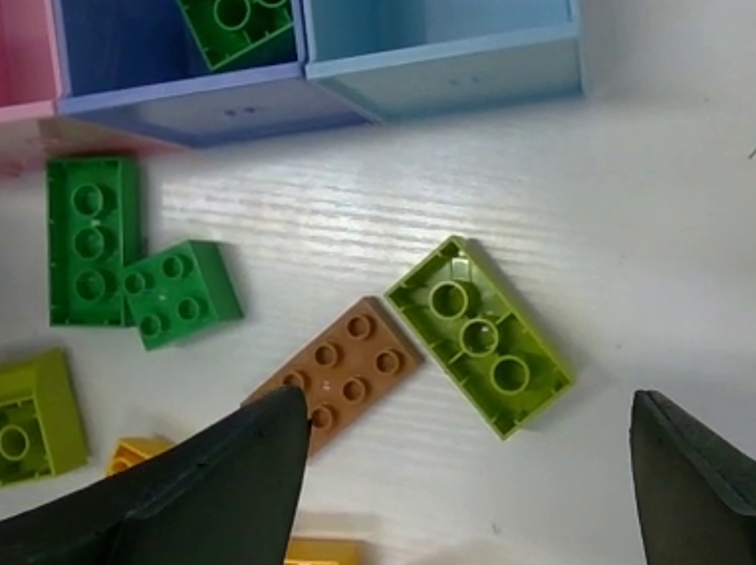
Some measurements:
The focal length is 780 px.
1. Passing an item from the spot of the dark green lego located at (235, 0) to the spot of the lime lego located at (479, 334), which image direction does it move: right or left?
right
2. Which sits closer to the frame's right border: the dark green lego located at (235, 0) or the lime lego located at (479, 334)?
the lime lego
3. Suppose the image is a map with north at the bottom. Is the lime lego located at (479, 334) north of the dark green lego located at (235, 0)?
yes
